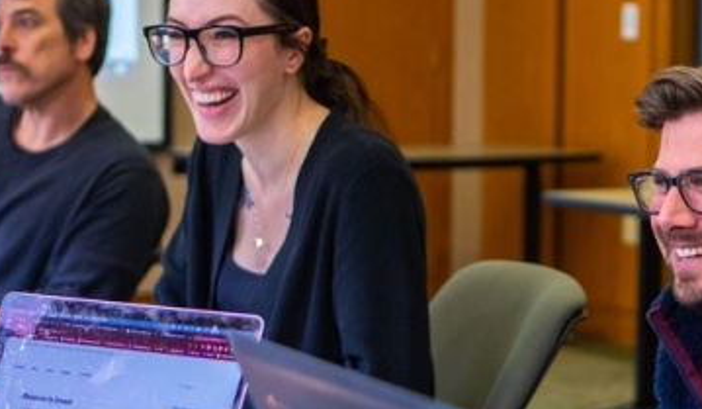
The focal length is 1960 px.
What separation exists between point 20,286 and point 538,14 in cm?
415

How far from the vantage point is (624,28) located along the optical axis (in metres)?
7.15

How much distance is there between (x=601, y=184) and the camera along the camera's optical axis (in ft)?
24.0

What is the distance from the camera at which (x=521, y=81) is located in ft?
25.4

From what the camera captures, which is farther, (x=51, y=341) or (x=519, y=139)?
(x=519, y=139)

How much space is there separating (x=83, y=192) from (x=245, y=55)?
1100mm

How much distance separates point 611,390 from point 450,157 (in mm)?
946

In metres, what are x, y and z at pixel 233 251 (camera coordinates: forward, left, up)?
(2.81, 0.17, -0.07)

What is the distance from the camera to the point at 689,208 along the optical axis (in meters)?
2.03

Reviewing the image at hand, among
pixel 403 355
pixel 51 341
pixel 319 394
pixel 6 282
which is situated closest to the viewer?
pixel 319 394

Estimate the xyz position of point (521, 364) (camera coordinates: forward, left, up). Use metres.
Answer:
(2.55, -0.22, -0.21)

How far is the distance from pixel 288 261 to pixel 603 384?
4014mm

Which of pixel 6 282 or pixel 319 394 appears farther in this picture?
pixel 6 282

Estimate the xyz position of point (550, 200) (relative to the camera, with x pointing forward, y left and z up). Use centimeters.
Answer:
(565, -58, 1)

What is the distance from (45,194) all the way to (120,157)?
16 centimetres

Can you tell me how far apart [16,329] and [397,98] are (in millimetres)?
5984

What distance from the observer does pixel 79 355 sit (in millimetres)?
1839

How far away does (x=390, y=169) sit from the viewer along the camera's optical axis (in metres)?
2.60

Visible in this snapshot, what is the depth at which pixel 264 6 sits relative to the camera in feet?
8.96

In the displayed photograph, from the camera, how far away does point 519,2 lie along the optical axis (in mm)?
7731

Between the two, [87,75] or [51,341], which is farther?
[87,75]

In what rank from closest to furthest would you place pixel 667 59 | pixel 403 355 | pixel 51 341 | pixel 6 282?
1. pixel 51 341
2. pixel 403 355
3. pixel 6 282
4. pixel 667 59

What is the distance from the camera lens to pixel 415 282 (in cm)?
254
